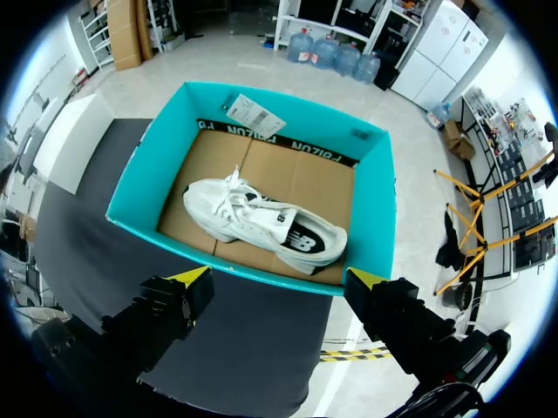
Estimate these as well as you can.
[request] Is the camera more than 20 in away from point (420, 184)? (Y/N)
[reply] Y
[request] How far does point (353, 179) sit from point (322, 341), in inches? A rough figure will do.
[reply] approx. 14 in
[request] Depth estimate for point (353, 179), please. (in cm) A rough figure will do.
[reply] approx. 40 cm
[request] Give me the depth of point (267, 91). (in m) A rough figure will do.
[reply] approx. 0.27 m
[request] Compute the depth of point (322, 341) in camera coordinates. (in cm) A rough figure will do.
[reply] approx. 30 cm
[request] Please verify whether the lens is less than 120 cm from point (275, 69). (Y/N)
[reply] N
